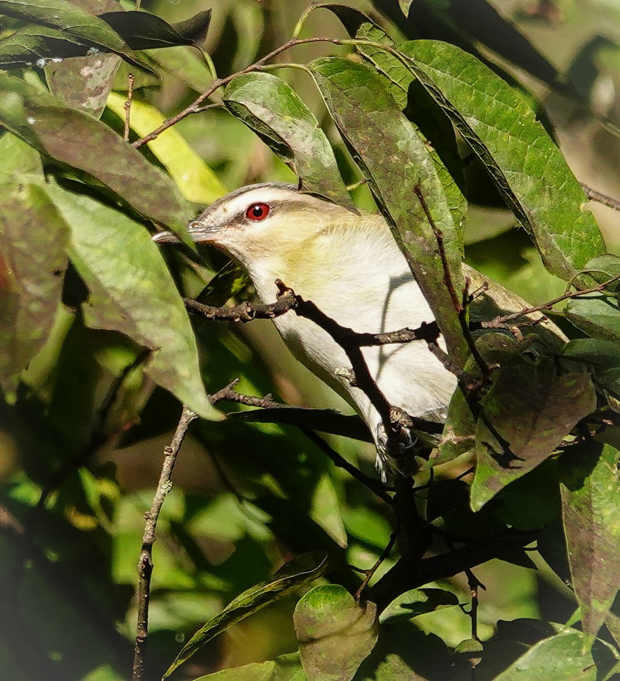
- Distance of the thin branch near (338,335) from the lens in centimeters? Answer in JSON.
- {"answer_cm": 20.8}
- Distance of the sunlit leaf near (511,152) from the lens in centimeters? Answer in JSON.
- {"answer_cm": 21.9}
- Distance of the green leaf near (398,183) from the lens in centimeters? Answer in JSON.
- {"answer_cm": 19.0}
- Distance of the surface at (344,484) from the lens in centimeters? Answer in JSON.
- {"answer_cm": 30.7}
- Distance of the surface at (460,443) from the lens in centimeters? Answer in JSON.
- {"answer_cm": 19.3}
- Distance of the bare twig near (223,82) from the lens in centimeters? Answer in JSON.
- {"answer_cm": 23.1}
- Quick one: depth of the surface at (111,403) in centimeters? Answer in JSON.
- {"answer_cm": 29.9}
- In this picture, how far from the camera is the surface at (554,95) in centimeters? Answer in JSON.
- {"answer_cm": 30.3}
